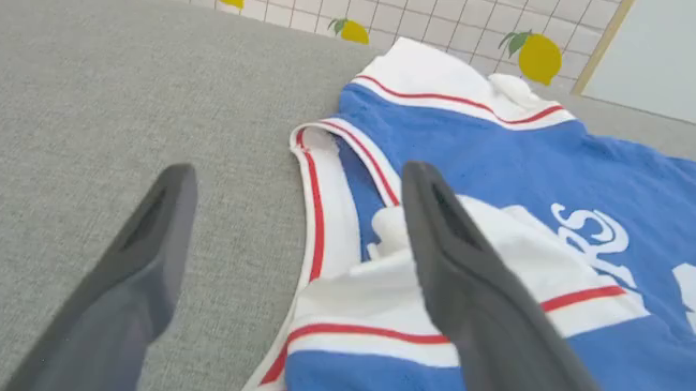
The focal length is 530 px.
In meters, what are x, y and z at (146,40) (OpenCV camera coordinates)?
(-0.151, -0.118, 0.369)

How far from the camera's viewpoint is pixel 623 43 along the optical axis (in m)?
1.13

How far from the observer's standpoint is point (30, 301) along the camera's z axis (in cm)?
19.8

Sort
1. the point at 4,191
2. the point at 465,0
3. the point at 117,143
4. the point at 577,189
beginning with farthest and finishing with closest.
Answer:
the point at 465,0, the point at 577,189, the point at 117,143, the point at 4,191

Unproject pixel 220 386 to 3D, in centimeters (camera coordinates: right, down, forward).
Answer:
(-4.8, 7.1, 19.8)

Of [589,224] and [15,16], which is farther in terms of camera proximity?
[15,16]

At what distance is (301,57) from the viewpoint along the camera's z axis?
40.4 cm

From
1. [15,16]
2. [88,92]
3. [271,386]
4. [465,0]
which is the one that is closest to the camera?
[271,386]

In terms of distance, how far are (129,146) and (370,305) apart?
6.12 inches

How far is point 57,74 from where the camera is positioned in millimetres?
312

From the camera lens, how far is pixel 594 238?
30.5cm

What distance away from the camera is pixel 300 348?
0.634 ft

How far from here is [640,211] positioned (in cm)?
33.7

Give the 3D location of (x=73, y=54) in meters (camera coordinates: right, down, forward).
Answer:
(-0.190, -0.098, 0.334)

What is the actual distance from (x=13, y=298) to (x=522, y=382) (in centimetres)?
20.2

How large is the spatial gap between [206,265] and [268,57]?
8.22 inches

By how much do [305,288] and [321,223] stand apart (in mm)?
44

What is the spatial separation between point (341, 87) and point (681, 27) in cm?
102.6

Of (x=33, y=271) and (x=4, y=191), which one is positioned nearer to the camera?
(x=33, y=271)

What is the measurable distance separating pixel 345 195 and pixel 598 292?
0.12 metres

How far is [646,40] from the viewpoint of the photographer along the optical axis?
3.686ft

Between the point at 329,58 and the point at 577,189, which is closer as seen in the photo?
the point at 577,189

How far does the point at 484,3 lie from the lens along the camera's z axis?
35.89 inches
